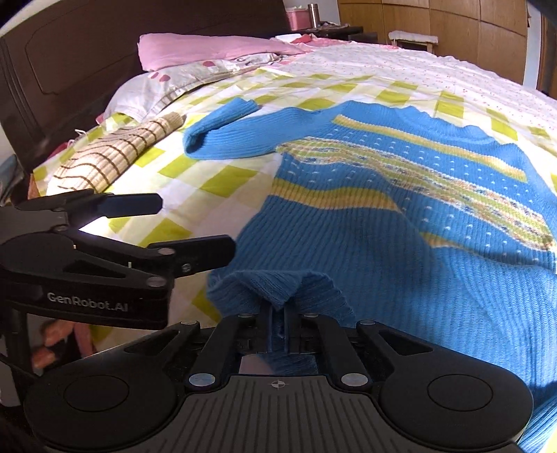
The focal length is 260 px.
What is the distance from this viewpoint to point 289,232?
0.228 m

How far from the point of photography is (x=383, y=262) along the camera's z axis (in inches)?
7.32

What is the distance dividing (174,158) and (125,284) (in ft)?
1.207

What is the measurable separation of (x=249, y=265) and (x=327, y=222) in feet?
0.255

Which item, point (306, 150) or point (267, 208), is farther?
point (306, 150)

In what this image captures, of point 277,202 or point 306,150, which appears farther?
point 306,150

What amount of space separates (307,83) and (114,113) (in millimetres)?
616

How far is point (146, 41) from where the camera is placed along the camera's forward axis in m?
0.677

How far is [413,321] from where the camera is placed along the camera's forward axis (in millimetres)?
150

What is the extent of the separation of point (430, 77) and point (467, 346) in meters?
0.695

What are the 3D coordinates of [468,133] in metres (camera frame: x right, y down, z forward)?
(0.269, -0.153, 0.274)

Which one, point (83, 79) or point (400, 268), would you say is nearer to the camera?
point (400, 268)

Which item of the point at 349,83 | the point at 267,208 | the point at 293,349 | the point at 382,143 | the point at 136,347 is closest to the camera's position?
the point at 136,347

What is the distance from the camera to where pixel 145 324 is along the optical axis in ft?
0.268

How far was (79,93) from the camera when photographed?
2.049ft

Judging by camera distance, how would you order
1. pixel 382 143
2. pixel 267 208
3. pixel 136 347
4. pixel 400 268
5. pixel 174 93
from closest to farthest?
1. pixel 136 347
2. pixel 400 268
3. pixel 267 208
4. pixel 382 143
5. pixel 174 93

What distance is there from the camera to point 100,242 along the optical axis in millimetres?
97

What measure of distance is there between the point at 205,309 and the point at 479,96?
2.359 ft

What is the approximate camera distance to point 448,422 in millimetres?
35

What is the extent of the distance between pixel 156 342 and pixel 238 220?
0.190m

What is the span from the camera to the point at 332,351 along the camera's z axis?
6.9cm

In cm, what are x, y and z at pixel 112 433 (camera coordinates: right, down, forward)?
(-3.3, 3.8, 3.2)

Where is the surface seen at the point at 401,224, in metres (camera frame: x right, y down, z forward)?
(0.099, -0.013, 0.194)
